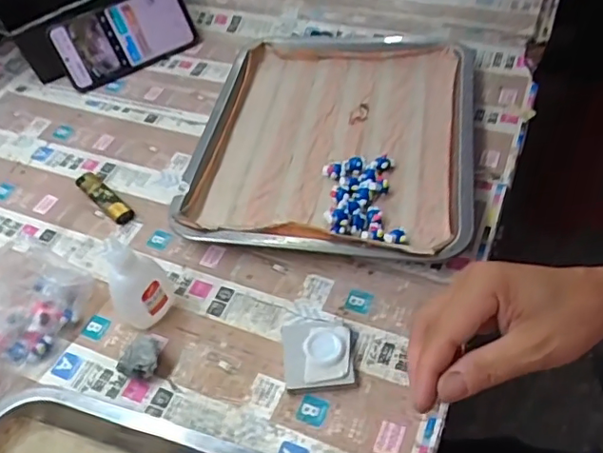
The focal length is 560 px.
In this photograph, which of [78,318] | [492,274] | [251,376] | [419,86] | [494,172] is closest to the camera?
[492,274]

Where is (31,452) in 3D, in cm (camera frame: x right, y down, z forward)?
(-18.5, 15.5, 38.6)

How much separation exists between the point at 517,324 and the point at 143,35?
1.682 ft

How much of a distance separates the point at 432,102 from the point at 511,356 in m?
0.33

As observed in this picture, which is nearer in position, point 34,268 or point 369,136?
point 34,268

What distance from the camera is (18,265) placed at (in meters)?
0.43

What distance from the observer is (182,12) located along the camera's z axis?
0.63m

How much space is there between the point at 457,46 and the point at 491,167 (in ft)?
0.48

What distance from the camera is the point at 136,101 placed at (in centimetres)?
61.2

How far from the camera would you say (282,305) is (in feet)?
1.46

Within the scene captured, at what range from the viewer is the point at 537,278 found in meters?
0.32

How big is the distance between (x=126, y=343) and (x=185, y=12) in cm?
39.8

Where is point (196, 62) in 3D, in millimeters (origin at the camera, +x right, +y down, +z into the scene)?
(-119, -186, 636)

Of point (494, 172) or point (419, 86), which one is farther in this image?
point (419, 86)

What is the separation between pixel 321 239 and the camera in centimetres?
45.7

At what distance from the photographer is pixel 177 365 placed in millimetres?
423

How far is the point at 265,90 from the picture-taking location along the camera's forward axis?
61.4cm

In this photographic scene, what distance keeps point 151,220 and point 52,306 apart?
0.12m

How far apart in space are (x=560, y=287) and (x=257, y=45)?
1.393 feet

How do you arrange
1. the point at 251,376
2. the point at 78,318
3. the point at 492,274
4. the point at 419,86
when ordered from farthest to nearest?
the point at 419,86
the point at 78,318
the point at 251,376
the point at 492,274

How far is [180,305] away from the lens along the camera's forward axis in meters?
0.46

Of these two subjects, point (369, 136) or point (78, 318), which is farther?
point (369, 136)

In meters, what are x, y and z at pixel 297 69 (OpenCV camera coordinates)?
(-0.005, -0.171, 0.615)
